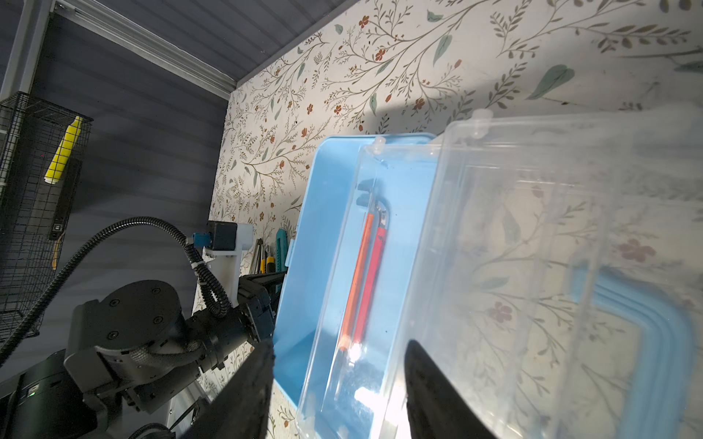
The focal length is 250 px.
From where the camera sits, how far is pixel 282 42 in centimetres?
56.6

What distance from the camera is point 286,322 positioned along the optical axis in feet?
0.99

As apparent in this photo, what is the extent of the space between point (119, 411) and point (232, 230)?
177 millimetres

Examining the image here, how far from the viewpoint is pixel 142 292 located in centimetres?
21.1

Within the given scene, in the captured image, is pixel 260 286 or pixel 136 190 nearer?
pixel 260 286

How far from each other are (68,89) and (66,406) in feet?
2.04

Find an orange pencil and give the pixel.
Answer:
[357,273]

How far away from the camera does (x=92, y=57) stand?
1.799ft

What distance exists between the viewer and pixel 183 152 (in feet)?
2.23

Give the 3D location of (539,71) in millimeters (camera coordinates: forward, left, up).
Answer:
(211, -172, 114)

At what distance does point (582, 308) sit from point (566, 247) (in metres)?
0.04

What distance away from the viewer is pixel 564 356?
0.17 m

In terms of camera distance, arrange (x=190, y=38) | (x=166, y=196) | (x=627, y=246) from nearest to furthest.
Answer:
(x=627, y=246), (x=190, y=38), (x=166, y=196)

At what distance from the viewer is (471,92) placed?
0.812ft

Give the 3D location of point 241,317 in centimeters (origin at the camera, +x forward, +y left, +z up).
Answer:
(28.1, 11.1, -11.1)

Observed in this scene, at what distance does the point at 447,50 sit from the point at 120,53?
732mm

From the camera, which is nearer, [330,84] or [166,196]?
[330,84]

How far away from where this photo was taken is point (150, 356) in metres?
0.19
